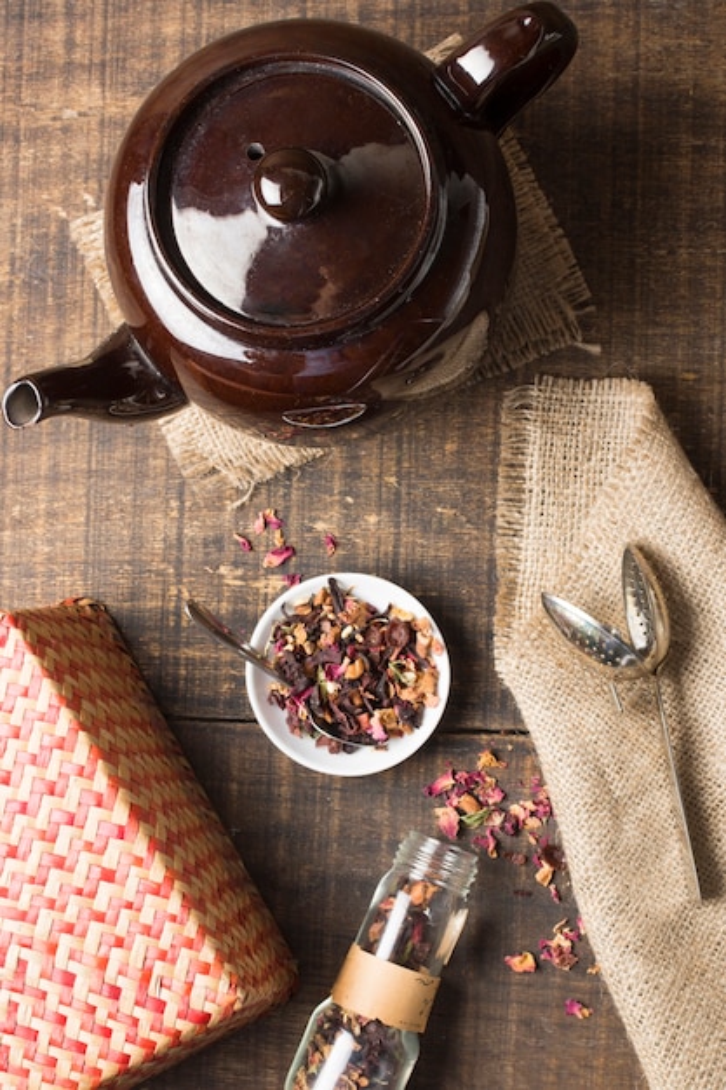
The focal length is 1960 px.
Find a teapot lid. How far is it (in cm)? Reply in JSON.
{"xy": [295, 195], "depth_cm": 68.3}
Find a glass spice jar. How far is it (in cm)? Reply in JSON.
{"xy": [389, 974], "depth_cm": 84.3}
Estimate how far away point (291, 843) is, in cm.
89.7
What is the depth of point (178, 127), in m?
0.719
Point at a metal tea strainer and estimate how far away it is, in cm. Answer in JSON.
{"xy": [629, 653], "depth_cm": 84.5}
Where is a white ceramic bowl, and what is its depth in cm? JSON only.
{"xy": [309, 746], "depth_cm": 87.6}
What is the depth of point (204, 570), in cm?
90.4
